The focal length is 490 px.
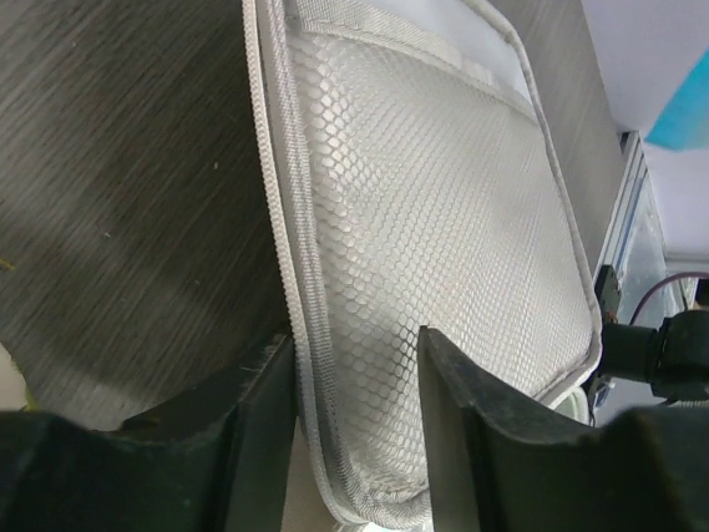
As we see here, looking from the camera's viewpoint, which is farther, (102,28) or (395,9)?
(395,9)

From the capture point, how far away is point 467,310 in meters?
0.188

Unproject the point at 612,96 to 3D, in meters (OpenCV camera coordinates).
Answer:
(0.326, -0.214, 0.609)

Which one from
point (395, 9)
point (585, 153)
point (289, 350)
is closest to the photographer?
point (289, 350)

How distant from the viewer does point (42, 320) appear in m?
0.165

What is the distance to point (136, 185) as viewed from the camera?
18.5 centimetres

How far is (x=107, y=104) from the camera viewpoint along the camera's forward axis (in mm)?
176

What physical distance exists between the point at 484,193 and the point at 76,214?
0.163 meters

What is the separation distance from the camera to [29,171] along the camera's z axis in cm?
16.0

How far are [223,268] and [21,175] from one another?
0.266ft

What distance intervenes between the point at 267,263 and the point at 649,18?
0.519 metres

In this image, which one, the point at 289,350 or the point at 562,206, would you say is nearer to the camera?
the point at 289,350

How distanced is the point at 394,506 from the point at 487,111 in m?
0.185

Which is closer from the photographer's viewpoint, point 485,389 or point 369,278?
point 485,389

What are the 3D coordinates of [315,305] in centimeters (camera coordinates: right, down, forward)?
(-1.0, 1.1, 13.2)

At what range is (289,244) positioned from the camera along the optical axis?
0.430 feet

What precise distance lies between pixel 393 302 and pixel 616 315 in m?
0.573

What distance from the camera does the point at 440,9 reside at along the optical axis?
22.6cm

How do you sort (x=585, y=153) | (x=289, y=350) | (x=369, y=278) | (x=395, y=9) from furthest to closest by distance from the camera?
(x=585, y=153) > (x=395, y=9) > (x=369, y=278) > (x=289, y=350)

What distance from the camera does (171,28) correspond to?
19.1cm

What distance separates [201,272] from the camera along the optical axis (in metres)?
0.207

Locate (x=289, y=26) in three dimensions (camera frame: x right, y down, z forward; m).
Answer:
(-0.019, -0.070, 0.144)

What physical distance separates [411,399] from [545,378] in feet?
0.368
